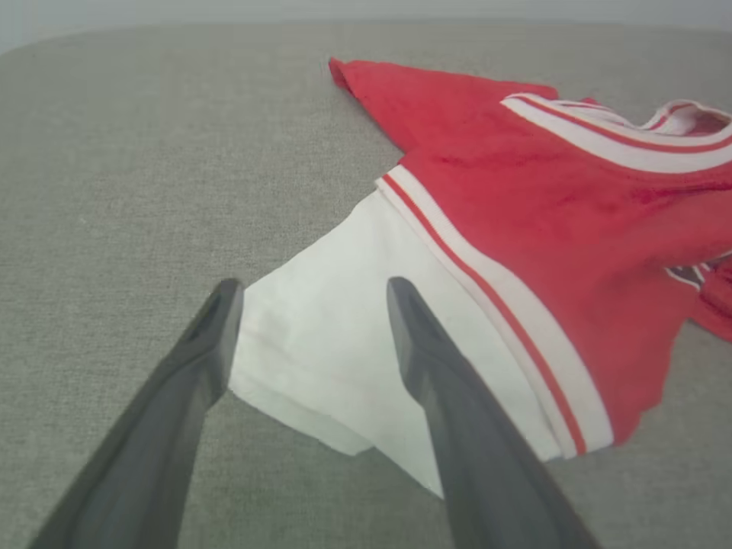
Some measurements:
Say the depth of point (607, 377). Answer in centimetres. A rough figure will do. 15 centimetres
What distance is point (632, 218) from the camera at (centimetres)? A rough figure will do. 18 centimetres
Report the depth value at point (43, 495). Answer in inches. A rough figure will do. 5 inches
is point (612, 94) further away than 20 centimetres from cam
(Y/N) Y
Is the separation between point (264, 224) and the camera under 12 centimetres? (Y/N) N
